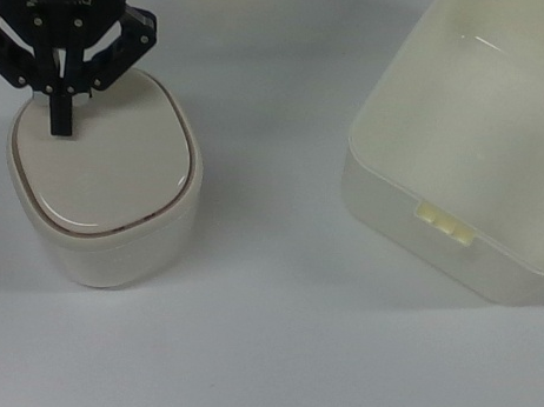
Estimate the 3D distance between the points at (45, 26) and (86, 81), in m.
0.060
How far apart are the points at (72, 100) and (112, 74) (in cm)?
3.9
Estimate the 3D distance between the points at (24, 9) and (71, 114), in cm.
9.2
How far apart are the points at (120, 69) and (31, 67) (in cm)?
6.1
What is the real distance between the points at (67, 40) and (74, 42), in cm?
0.8
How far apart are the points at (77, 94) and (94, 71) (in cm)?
2.0
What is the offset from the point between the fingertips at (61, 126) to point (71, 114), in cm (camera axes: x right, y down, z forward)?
0.9, -0.9, -1.7
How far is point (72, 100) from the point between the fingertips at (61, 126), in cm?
3.1
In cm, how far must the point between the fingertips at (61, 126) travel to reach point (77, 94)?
4.2
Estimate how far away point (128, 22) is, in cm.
68.4
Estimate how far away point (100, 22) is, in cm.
67.5
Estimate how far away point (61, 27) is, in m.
0.675
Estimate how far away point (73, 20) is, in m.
0.663
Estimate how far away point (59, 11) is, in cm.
66.8
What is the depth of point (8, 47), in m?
0.694
